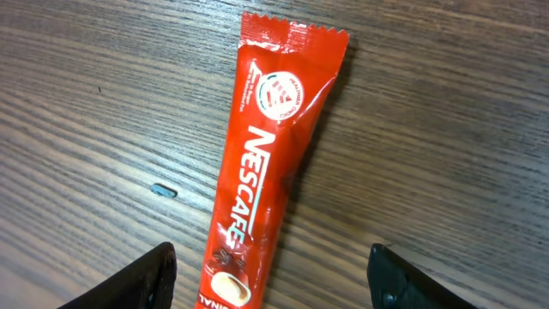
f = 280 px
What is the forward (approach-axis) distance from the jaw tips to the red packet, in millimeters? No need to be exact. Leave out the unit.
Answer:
18
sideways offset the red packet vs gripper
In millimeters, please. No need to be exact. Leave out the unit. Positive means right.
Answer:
6
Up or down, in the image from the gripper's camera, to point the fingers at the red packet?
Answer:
up
